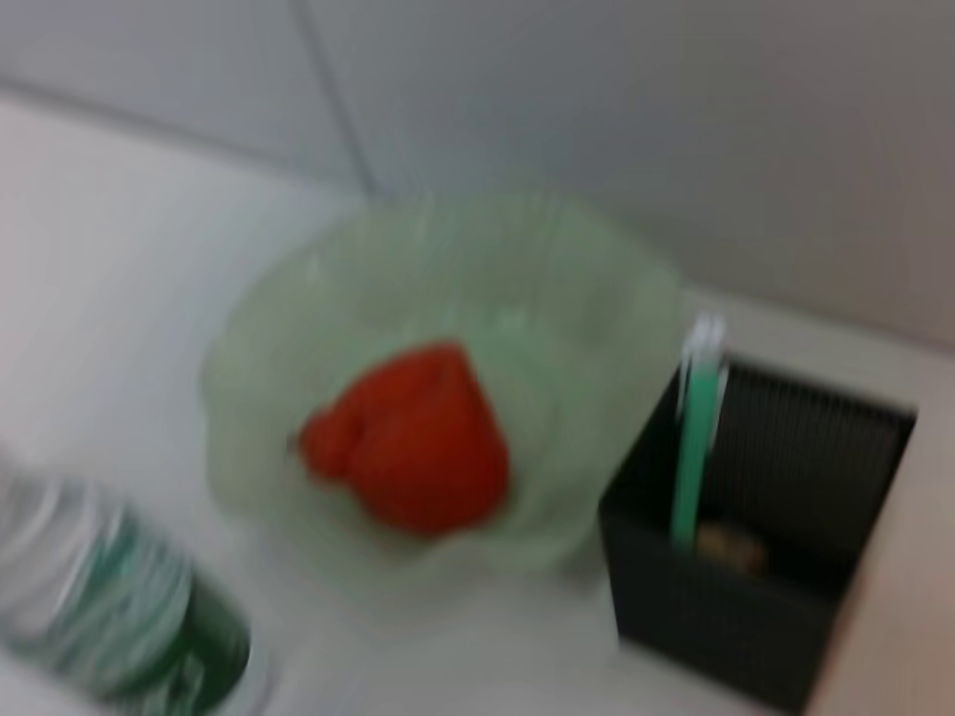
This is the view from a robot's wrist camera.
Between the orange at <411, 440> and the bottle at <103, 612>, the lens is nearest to the bottle.
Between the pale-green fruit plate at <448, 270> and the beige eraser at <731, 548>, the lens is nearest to the beige eraser.
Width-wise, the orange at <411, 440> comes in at 2.7 inches.
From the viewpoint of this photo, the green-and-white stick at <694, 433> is 11.6 inches away.
